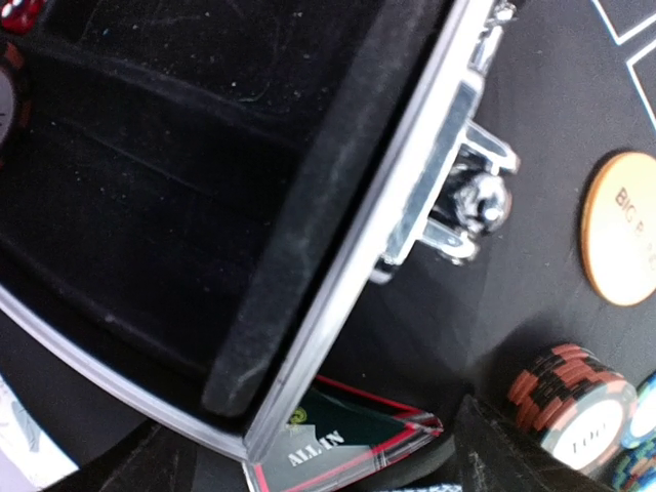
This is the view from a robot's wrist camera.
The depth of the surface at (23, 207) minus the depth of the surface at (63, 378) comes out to -29 mm.
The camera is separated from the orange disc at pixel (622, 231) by 79 mm.
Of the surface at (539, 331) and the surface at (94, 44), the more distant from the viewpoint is the surface at (539, 331).
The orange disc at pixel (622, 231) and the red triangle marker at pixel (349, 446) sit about 99 mm from each other.
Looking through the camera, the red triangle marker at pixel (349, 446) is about 76 mm away.
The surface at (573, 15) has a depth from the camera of 71 mm.
